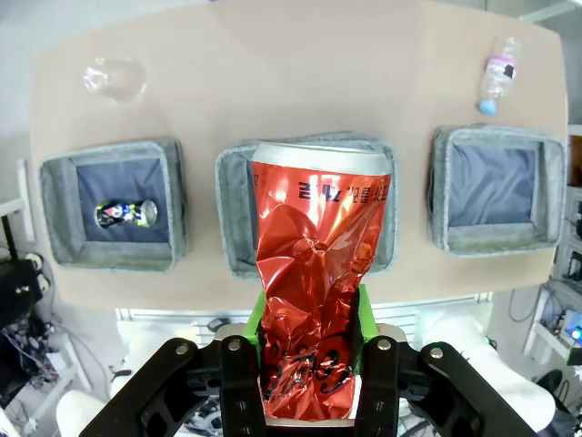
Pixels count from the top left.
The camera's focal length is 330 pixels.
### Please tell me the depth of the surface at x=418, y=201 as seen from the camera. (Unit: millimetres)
approximately 587 mm

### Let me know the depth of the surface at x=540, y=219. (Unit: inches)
approximately 22.3 in

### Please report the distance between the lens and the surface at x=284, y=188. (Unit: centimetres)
approximately 10.5 cm

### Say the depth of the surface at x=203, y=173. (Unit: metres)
approximately 0.575 m

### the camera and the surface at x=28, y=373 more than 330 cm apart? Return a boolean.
false

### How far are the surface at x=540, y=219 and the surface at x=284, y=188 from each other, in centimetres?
approximately 69.9 cm

